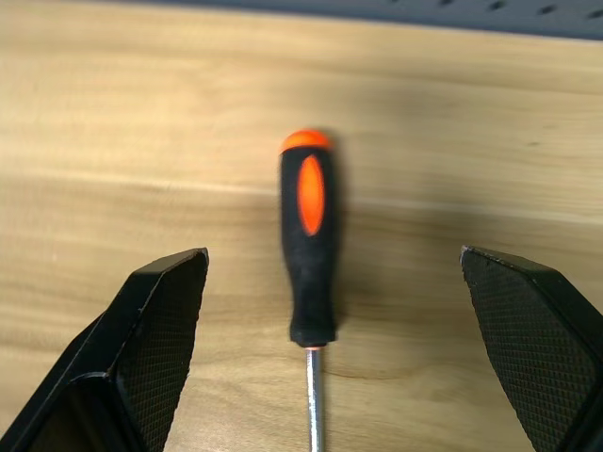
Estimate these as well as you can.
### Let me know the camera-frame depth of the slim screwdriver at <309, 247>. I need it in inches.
Approximately 6.2 inches.

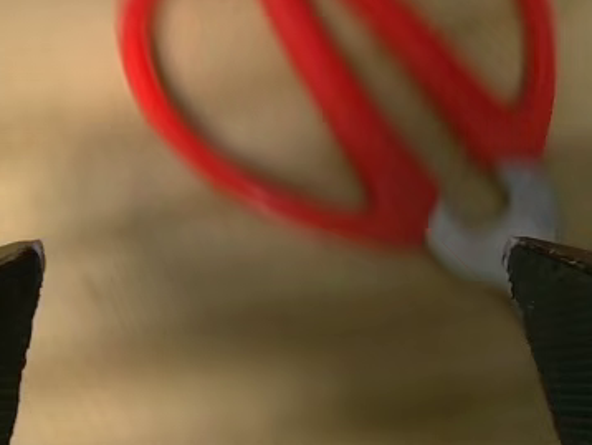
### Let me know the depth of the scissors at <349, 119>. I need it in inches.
Approximately 5.2 inches.

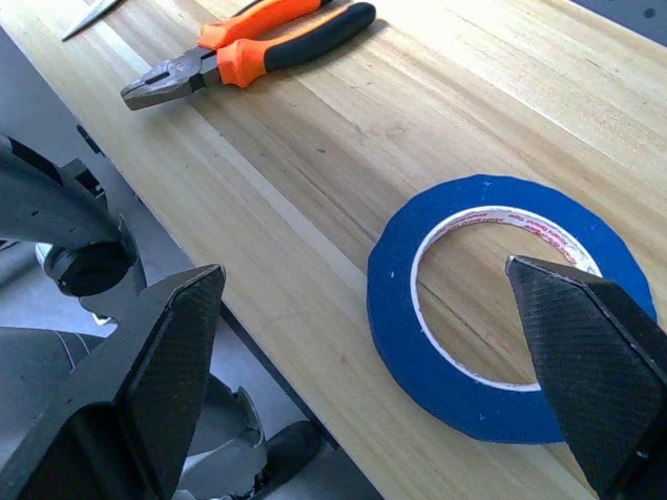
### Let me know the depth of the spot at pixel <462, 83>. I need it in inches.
Approximately 9.5 inches.

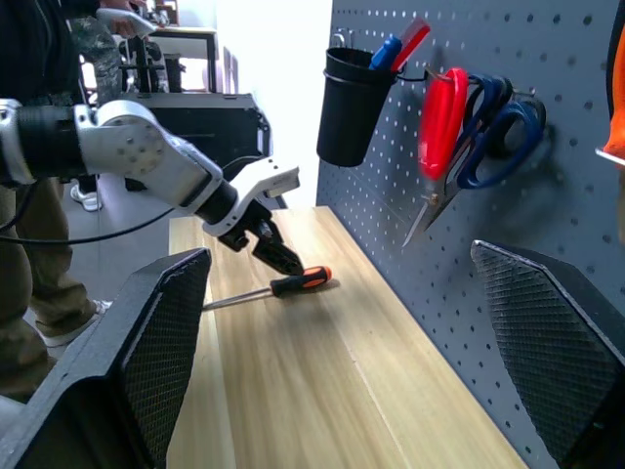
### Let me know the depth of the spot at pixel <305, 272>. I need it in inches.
Approximately 20.1 inches.

